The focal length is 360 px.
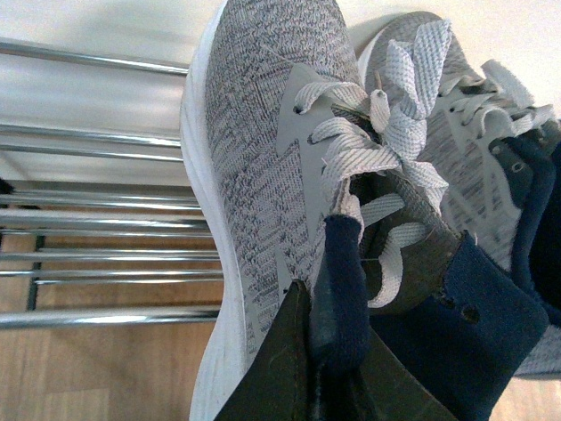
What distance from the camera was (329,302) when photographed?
6.9 centimetres

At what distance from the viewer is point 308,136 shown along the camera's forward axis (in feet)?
0.361

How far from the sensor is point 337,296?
6.9 cm

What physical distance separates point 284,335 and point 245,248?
55 mm

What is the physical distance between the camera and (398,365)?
6.4 cm

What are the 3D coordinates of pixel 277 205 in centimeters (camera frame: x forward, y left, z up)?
(11.4, 0.1, 0.2)

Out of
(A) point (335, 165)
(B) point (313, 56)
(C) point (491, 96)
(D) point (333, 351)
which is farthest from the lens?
(C) point (491, 96)

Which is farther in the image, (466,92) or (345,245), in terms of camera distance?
(466,92)

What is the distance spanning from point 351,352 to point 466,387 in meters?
0.072

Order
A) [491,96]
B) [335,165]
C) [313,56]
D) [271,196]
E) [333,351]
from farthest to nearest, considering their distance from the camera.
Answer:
1. [491,96]
2. [313,56]
3. [271,196]
4. [335,165]
5. [333,351]

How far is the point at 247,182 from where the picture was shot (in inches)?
5.07

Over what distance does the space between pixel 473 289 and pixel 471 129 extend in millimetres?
112

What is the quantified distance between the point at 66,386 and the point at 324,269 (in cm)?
65.3

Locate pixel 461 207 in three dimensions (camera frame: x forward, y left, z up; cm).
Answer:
(18.2, -9.3, 0.1)

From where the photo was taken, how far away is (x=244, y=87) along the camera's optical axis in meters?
0.140

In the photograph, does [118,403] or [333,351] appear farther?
[118,403]

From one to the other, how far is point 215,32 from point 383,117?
95mm

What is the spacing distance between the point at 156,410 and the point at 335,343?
2.084ft

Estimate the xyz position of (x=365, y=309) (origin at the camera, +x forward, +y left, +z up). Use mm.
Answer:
(68, -16, -19)

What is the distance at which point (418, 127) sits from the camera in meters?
0.091

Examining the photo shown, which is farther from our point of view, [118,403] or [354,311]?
[118,403]

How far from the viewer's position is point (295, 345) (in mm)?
67

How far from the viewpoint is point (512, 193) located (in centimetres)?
16.1
